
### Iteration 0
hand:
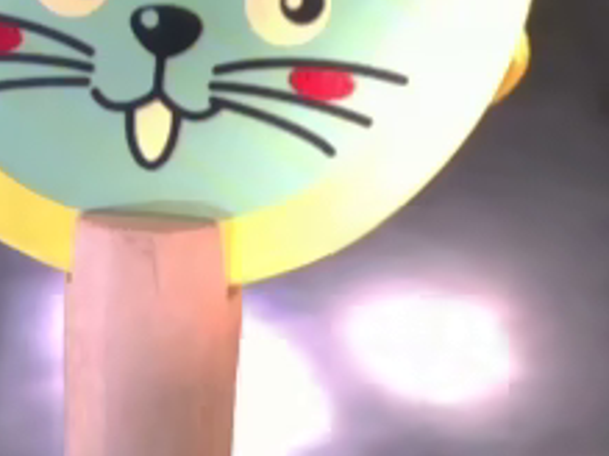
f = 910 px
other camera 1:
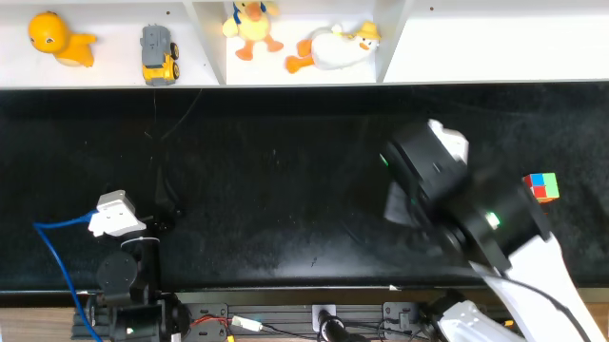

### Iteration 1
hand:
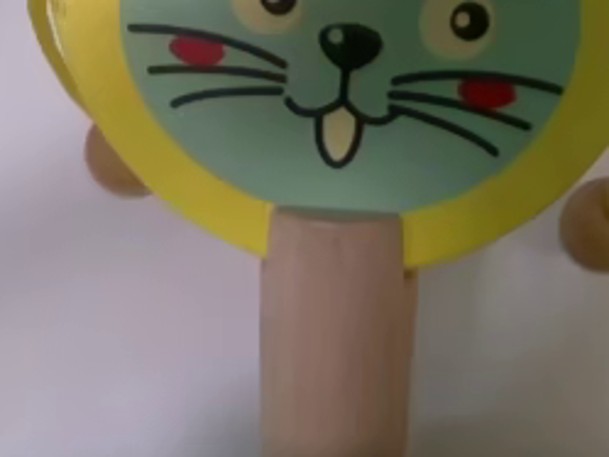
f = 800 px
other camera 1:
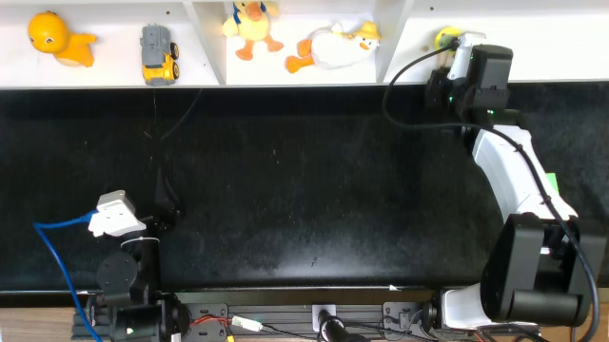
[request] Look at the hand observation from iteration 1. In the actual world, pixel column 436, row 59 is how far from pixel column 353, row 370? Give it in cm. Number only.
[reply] 3.2
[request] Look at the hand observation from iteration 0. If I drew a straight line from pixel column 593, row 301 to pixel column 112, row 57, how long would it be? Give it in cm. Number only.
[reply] 29.9
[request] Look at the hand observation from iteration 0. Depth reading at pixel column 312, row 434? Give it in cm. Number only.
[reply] 33.7
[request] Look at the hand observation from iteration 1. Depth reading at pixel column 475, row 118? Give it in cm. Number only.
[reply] 7.7
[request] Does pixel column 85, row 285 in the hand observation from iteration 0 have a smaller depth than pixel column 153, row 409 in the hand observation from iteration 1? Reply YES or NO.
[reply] YES
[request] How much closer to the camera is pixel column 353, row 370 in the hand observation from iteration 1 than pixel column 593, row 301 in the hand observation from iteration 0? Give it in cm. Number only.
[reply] 26.5
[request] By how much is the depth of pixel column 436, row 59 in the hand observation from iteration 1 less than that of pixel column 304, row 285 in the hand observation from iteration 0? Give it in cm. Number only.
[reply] 25.4
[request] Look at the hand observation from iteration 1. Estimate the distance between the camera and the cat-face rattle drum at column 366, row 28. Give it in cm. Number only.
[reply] 7.5
